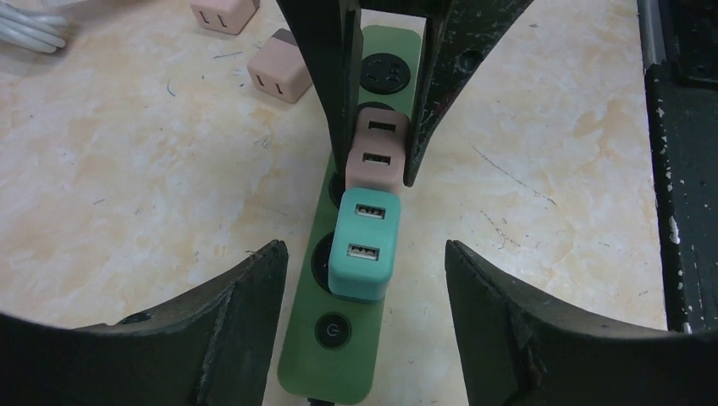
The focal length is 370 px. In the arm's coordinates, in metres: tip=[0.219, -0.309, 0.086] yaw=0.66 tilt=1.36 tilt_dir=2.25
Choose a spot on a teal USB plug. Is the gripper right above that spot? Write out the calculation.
Teal USB plug: at (362, 254)
Going straight down, the gripper lands at: (364, 250)
Gap right in the image ≈ -0.001 m
Gap up in the image ≈ -0.003 m
Image right, in the arm's axes = (cos(yaw), sin(yaw)) = (cos(0.66), sin(0.66)) = (0.790, 0.613)
Image up, in the arm's axes = (-sin(yaw), cos(yaw)) = (-0.613, 0.790)
Move = gap right · image right + gap up · image up = -0.001 · (0.790, 0.613) + (-0.003) · (-0.613, 0.790) = (0.001, -0.003) m
Target = tip + move = (0.219, -0.309) + (0.001, -0.003) = (0.220, -0.312) m
Length of the move = √(0.001² + (-0.003)²) = 0.003 m
Lined up (within 0.02 m)? 0.003 < 0.02, so yes
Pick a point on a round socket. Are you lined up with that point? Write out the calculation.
Round socket: at (384, 79)
Going straight down, the gripper lands at: (364, 250)
Gap right in the image ≈ 0.009 m
Gap up in the image ≈ 0.135 m
Image right, in the arm's axes = (cos(yaw), sin(yaw)) = (cos(0.66), sin(0.66)) = (0.790, 0.613)
Image up, in the arm's axes = (-sin(yaw), cos(yaw)) = (-0.613, 0.790)
Move = gap right · image right + gap up · image up = 0.009 · (0.790, 0.613) + 0.135 · (-0.613, 0.790) = (-0.076, 0.112) m
Target = tip + move = (0.219, -0.309) + (-0.076, 0.112) = (0.143, -0.197) m
Length of the move = √((-0.076)² + 0.112²) = 0.135 m
Lined up (within 0.02 m)? 0.135 ≥ 0.02, so no
